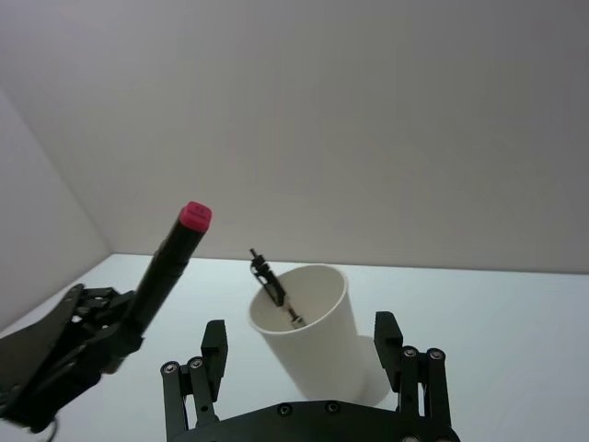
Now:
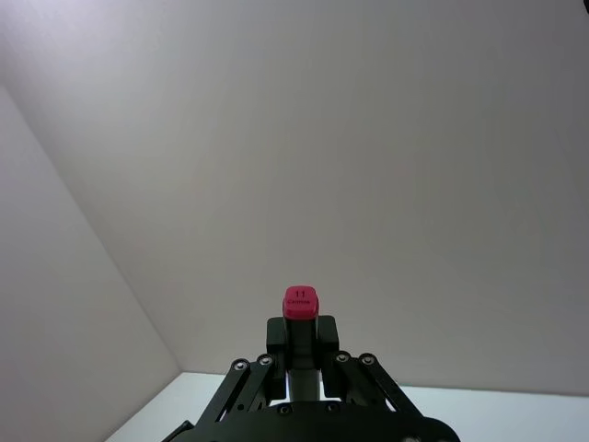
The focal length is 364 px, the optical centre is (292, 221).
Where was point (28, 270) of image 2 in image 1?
out of view
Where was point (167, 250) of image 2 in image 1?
[97, 115]
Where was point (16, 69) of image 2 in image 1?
out of view
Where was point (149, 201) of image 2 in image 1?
[73, 51]
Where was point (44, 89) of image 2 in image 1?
out of view
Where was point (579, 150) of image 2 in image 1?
[555, 16]
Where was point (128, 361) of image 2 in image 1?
[53, 237]
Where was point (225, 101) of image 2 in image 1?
out of view
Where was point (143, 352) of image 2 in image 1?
[69, 230]
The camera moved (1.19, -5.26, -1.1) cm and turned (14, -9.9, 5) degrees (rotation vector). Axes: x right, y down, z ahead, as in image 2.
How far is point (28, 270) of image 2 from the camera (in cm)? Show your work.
Match in image 1: out of view, so can't triangulate
Depth by eye ≈ 76.2 cm
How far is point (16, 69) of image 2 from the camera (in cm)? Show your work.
Match in image 1: out of view, so can't triangulate
Depth by eye ≈ 77.2 cm
